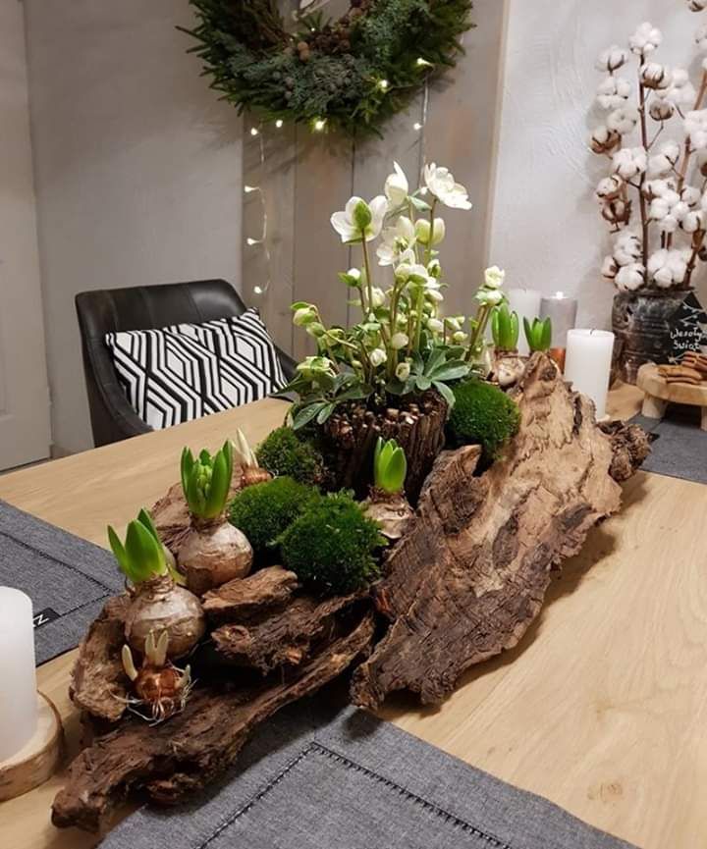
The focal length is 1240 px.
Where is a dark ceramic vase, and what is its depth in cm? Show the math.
Pixel: (642, 329)
Edges: (622, 379), (660, 291)
Span in the image = √((660 − 622)² + (379 − 291)²) = 96 px
Physical span ≈ 17.7 cm
Depth = focal length × physical span ÷ span in the image = 1240 × 17.7 ÷ 96 = 228.6 cm
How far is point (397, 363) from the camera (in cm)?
146.6
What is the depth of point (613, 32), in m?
2.416
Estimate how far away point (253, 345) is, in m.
2.411
